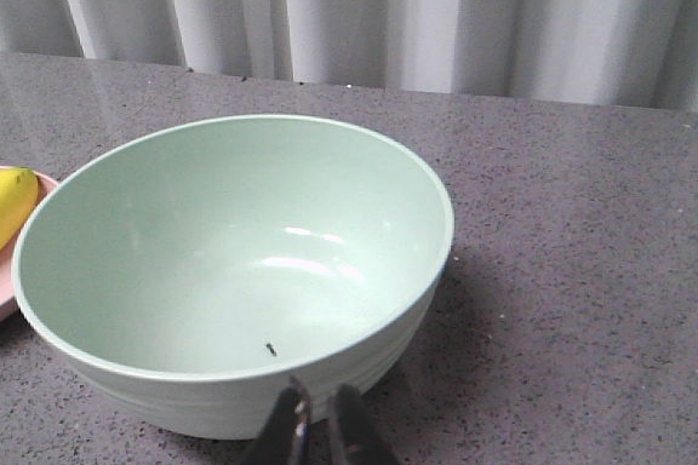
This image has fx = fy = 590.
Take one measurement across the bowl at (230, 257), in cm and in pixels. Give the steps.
True size ≈ 17.4 cm
Edges: (36, 329), (453, 218)
Size in pixels = sqrt((453 - 36)^2 + (329 - 218)^2) = 432 px
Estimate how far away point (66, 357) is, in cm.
21.9
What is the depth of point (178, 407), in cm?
21.9
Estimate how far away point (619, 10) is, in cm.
50.1
